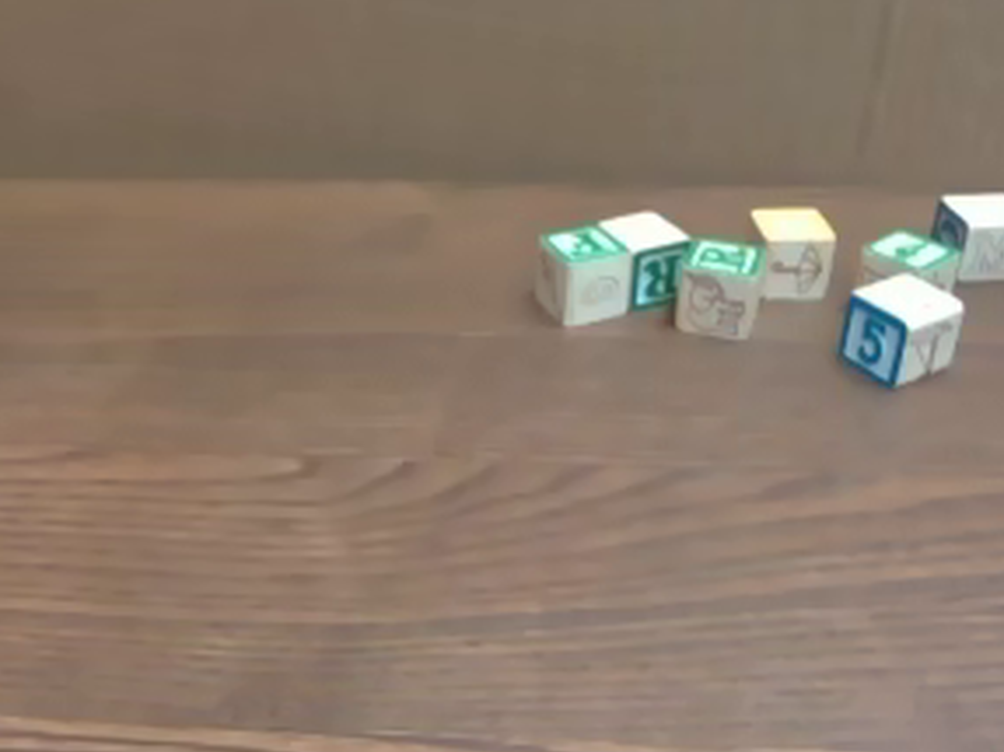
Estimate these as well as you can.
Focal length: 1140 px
Find the true width of the loose cubes at (921,299). Roughly is fine.
Answer:
approximately 42 mm
Along the viewing direction, how far away is the loose cubes at (921,299)? Roughly is fine.
Answer:
approximately 427 mm
